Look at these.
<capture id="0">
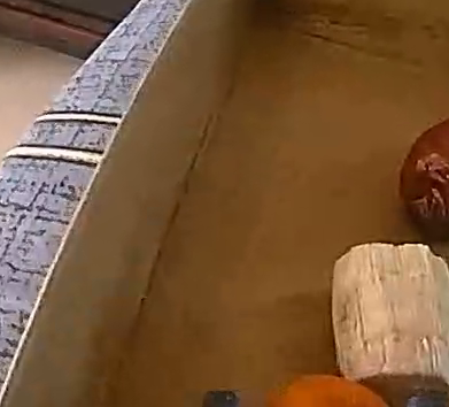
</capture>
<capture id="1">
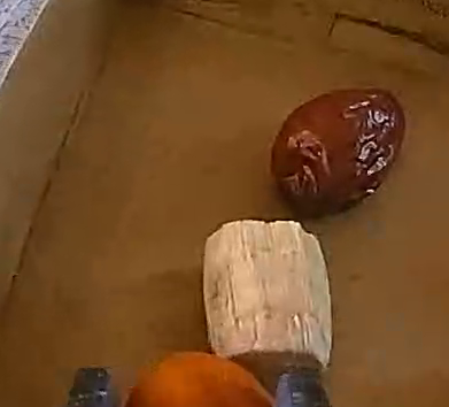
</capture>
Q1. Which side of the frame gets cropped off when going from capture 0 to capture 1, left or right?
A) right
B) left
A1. B

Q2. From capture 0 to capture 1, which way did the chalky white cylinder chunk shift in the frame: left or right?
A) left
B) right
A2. A

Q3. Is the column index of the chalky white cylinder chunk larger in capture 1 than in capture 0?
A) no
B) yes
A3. A

